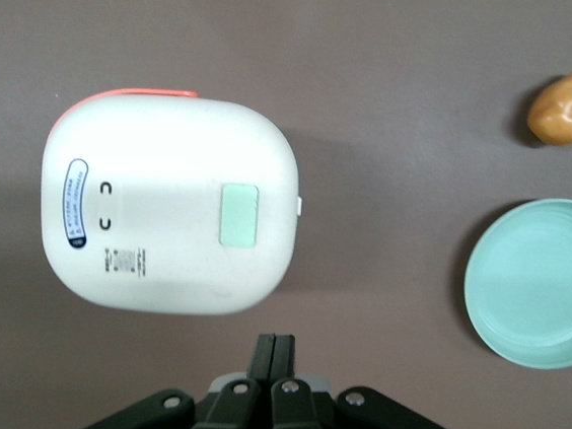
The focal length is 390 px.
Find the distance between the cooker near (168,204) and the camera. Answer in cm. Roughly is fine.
About 27 cm.
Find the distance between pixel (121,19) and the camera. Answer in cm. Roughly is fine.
About 44 cm.
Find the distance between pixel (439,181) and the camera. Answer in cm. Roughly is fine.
About 44 cm.
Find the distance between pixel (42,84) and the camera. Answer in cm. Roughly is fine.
About 45 cm.
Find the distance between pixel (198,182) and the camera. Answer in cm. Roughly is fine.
About 27 cm.
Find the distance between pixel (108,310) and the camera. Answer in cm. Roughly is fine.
About 47 cm.
